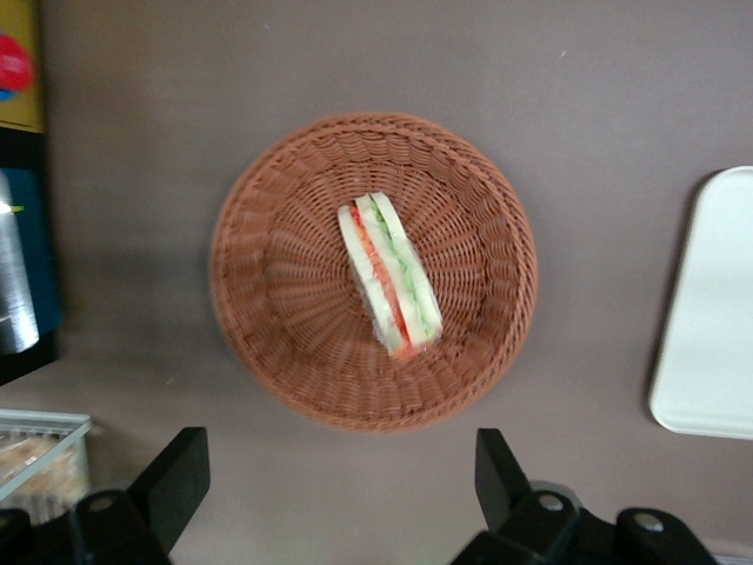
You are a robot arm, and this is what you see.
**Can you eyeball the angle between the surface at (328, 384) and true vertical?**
approx. 40°

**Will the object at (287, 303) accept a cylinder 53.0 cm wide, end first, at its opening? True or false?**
false

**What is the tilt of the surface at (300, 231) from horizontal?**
approx. 10°

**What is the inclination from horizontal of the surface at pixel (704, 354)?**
approx. 0°

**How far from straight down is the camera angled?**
approx. 14°

